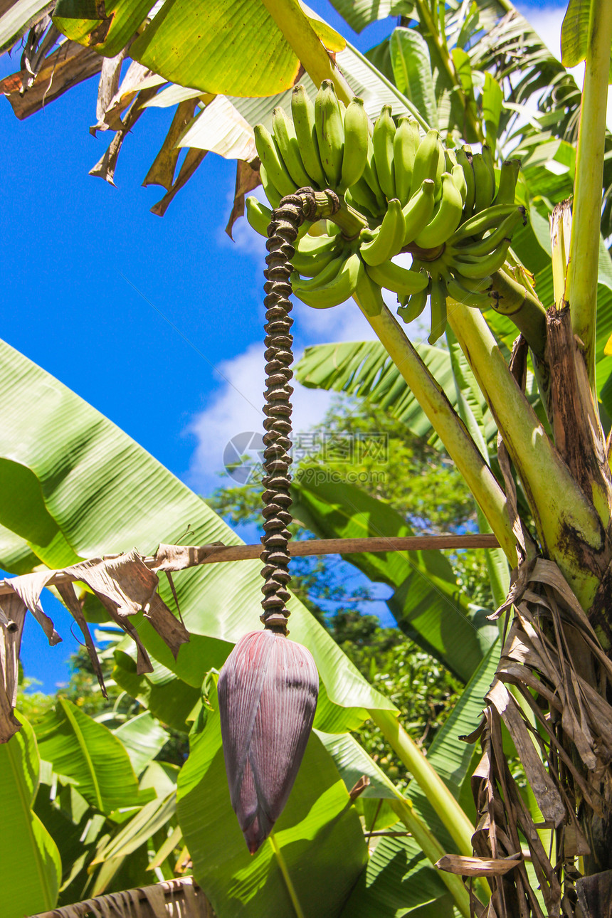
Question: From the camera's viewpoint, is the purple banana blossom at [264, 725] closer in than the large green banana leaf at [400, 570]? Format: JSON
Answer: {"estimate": true}

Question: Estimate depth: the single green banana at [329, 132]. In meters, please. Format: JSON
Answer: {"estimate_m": 1.001}

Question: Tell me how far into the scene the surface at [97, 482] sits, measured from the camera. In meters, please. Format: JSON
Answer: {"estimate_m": 1.543}

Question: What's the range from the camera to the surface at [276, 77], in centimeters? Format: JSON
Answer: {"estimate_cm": 136.1}

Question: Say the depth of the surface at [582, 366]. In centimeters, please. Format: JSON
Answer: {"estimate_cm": 115.0}

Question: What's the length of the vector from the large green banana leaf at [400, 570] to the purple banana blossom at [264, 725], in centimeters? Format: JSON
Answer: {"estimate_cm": 138.3}

